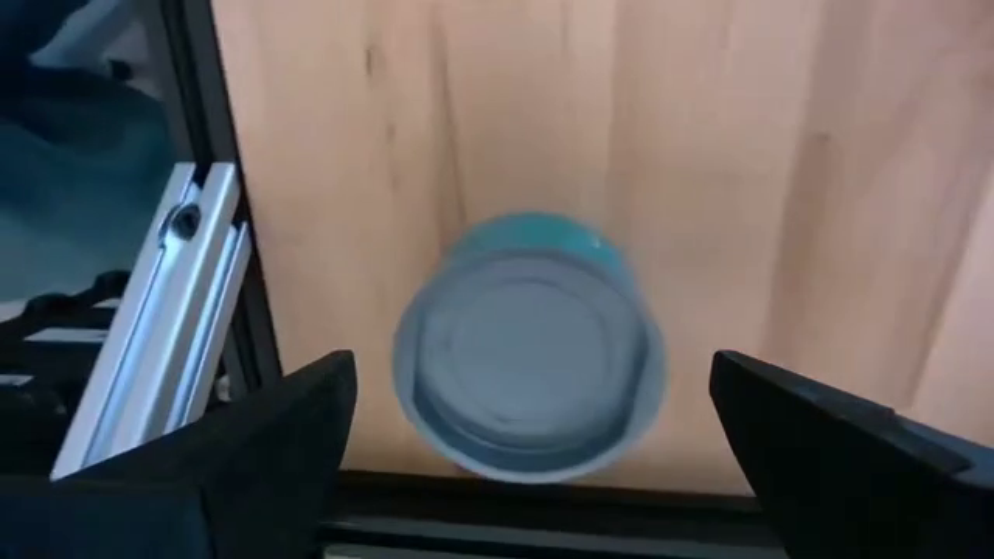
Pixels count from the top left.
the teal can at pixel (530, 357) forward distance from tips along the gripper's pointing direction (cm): 1
